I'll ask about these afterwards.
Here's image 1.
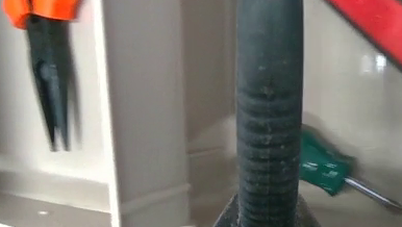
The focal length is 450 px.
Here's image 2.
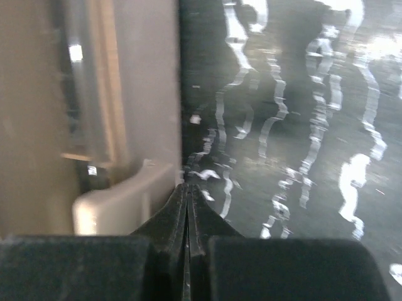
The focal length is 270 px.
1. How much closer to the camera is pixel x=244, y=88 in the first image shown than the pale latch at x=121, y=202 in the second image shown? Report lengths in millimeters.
21
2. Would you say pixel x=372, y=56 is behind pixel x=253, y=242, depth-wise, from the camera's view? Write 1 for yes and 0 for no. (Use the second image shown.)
1
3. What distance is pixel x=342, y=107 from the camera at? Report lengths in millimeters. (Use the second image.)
185
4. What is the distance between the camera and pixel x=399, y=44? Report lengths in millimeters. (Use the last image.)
165
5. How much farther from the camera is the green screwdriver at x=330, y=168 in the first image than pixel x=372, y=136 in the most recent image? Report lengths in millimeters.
81
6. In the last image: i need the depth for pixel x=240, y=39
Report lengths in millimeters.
191
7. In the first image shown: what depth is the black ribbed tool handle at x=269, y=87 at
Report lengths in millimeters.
78
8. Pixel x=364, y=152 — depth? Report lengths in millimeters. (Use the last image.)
190
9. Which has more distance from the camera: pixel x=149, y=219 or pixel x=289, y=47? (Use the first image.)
pixel x=149, y=219
